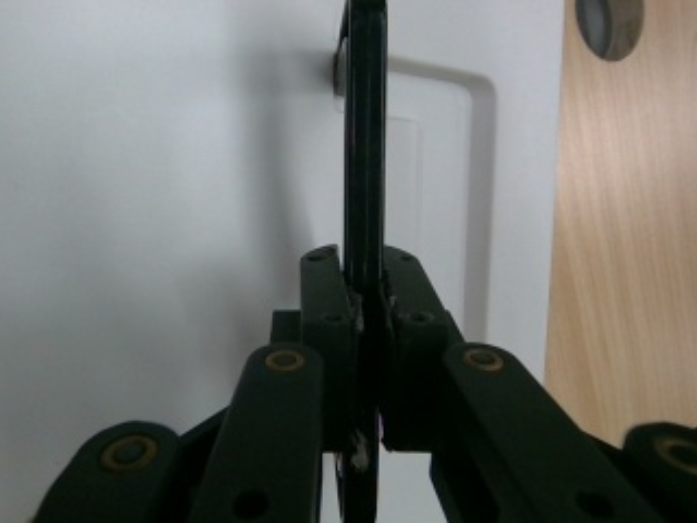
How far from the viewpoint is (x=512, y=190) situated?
22.1 centimetres

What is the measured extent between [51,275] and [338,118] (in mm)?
114

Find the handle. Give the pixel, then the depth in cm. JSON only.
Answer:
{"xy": [362, 131], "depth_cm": 8.9}

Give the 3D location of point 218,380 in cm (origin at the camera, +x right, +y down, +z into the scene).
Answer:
(-4.7, 4.3, 16.9)

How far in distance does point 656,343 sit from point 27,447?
0.308 m

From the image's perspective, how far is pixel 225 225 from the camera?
0.543ft

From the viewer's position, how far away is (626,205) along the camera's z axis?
25.8 centimetres

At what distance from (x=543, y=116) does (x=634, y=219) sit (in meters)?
0.085

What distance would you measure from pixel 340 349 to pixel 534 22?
0.672ft

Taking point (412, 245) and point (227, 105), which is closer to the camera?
point (227, 105)

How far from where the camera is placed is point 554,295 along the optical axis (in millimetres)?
240

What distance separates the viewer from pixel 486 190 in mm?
214

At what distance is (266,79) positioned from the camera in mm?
168

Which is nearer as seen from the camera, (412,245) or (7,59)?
(7,59)

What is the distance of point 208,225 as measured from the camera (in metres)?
0.163

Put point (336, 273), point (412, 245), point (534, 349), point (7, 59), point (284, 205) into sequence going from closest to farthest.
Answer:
point (336, 273)
point (7, 59)
point (284, 205)
point (412, 245)
point (534, 349)

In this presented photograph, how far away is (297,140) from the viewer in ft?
0.573

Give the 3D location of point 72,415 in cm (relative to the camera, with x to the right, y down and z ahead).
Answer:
(-9.0, 5.0, 14.9)

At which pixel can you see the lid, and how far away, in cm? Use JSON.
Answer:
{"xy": [127, 219], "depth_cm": 15.1}
